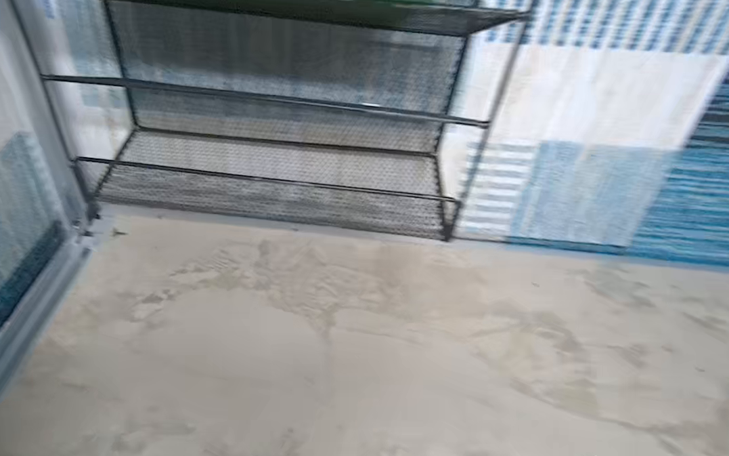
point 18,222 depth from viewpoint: 415 millimetres
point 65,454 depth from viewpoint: 283 millimetres
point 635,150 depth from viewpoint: 501 millimetres
